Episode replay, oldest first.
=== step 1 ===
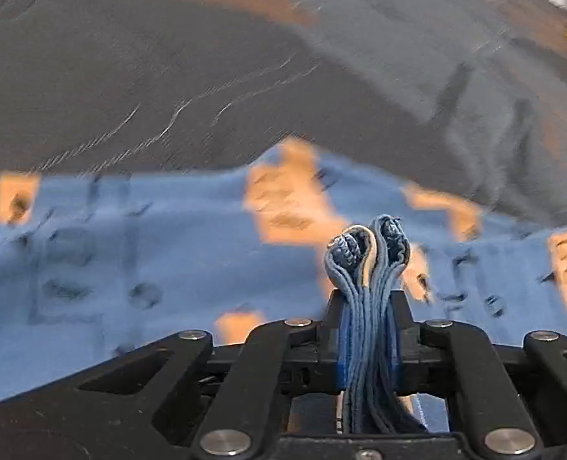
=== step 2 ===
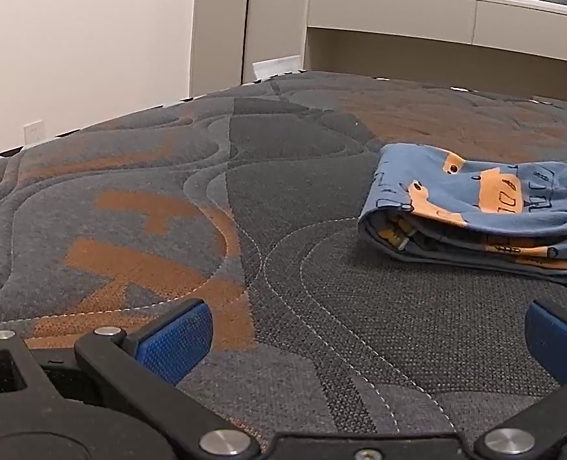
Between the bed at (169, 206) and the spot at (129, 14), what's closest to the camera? bed at (169, 206)
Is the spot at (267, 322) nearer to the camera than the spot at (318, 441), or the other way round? spot at (318, 441)
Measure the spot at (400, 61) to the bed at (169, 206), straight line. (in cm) 190
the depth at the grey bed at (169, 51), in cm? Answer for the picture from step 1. 32
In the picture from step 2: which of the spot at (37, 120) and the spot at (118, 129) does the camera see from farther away spot at (37, 120)
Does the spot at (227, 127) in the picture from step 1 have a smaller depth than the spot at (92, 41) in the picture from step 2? yep
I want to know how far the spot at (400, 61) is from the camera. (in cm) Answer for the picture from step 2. 203
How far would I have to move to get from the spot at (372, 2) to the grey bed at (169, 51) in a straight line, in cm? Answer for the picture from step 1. 34
